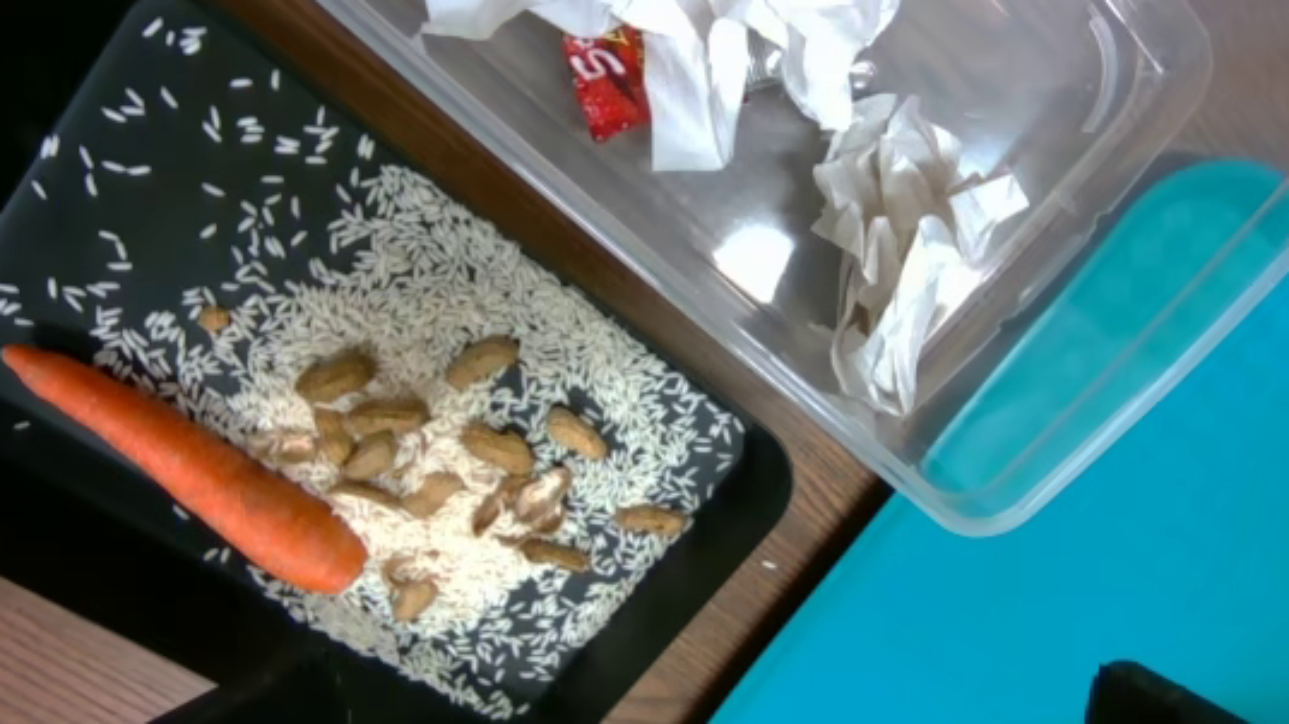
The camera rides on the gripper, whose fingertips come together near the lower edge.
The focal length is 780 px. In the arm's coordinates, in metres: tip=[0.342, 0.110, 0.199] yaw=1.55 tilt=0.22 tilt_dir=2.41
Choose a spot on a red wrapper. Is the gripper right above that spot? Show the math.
Red wrapper: pixel (604, 58)
Spot straight below the gripper: (633, 349)
Gap right in the image ≈ -0.008 m
Gap up in the image ≈ 0.094 m
Image right, in the arm's axes = (cos(yaw), sin(yaw)) = (cos(1.55), sin(1.55)) = (0.021, 1.000)
Image up, in the arm's axes = (-sin(yaw), cos(yaw)) = (-1.000, 0.021)
Move = gap right × image right + gap up × image up = -0.008 × (0.021, 1.000) + 0.094 × (-1.000, 0.021) = (-0.094, -0.006) m
Goal = tip + move = (0.342, 0.110) + (-0.094, -0.006) = (0.248, 0.104) m
Length of the move = √((-0.094)² + (-0.006)²) = 0.094 m
Lined up (within 0.02 m)? 0.094 ≥ 0.02, so no
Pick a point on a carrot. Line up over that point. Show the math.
Carrot: pixel (258, 508)
Spot straight below the gripper: (633, 349)
Gap right in the image ≈ -0.131 m
Gap up in the image ≈ -0.050 m
Image right, in the arm's axes = (cos(yaw), sin(yaw)) = (cos(1.55), sin(1.55)) = (0.021, 1.000)
Image up, in the arm's axes = (-sin(yaw), cos(yaw)) = (-1.000, 0.021)
Move = gap right × image right + gap up × image up = -0.131 × (0.021, 1.000) + (-0.050) × (-1.000, 0.021) = (0.047, -0.132) m
Goal = tip + move = (0.342, 0.110) + (0.047, -0.132) = (0.389, -0.022) m
Length of the move = √(0.047² + (-0.132)²) = 0.140 m
Lined up already (within 0.02 m)? 0.140 ≥ 0.02, so no
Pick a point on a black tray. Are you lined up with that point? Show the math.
Black tray: pixel (58, 520)
Spot straight below the gripper: (633, 349)
Gap right in the image ≈ -0.202 m
Gap up in the image ≈ -0.055 m
Image right, in the arm's axes = (cos(yaw), sin(yaw)) = (cos(1.55), sin(1.55)) = (0.021, 1.000)
Image up, in the arm's axes = (-sin(yaw), cos(yaw)) = (-1.000, 0.021)
Move = gap right × image right + gap up × image up = -0.202 × (0.021, 1.000) + (-0.055) × (-1.000, 0.021) = (0.051, -0.203) m
Goal = tip + move = (0.342, 0.110) + (0.051, -0.203) = (0.393, -0.093) m
Length of the move = √(0.051² + (-0.203)²) = 0.209 m
Lined up (within 0.02 m)? 0.209 ≥ 0.02, so no
